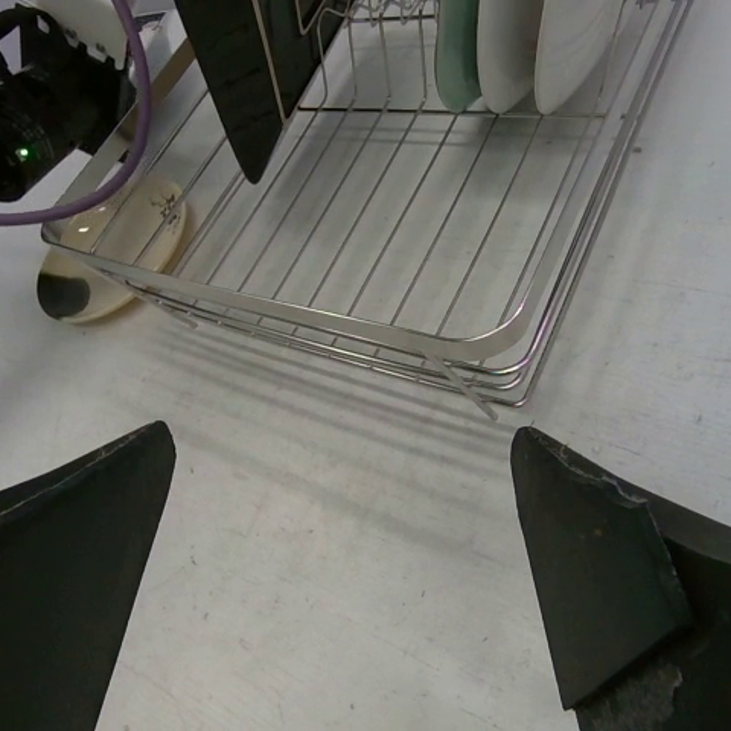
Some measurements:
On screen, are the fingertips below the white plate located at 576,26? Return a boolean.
True
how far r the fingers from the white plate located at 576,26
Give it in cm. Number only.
26.4
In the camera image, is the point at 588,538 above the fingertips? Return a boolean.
False
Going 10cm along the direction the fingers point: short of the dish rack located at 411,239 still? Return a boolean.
True
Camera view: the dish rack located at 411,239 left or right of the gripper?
right
